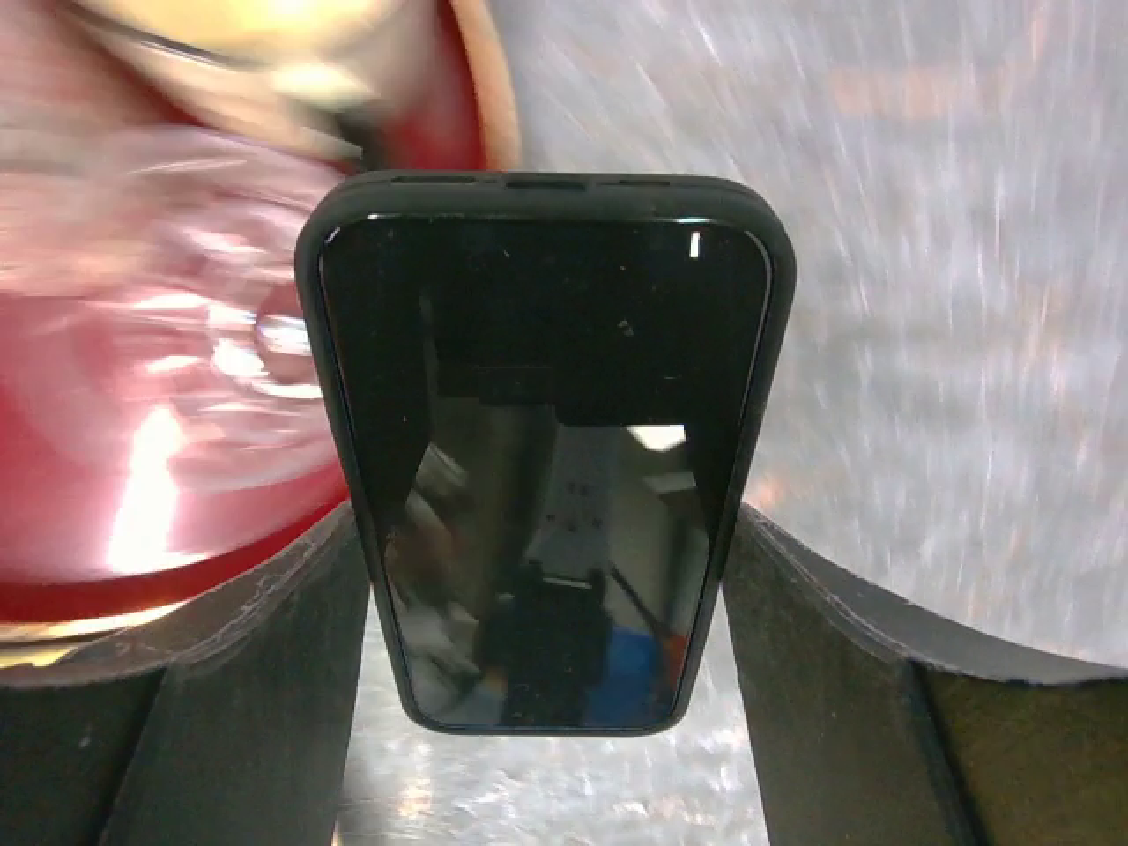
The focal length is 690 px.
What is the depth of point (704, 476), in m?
0.13
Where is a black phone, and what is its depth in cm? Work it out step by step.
Pixel: (543, 478)
Edges: (339, 451), (750, 457)
Span in the image = √((750 - 339)² + (457 - 451)²) = 411 px
True span ≈ 7.5 cm
Distance = focal length × true span / span in the image = 690 × 7.5 / 411 = 12.6 cm
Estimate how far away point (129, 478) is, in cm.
24.3
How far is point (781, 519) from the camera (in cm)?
29.0
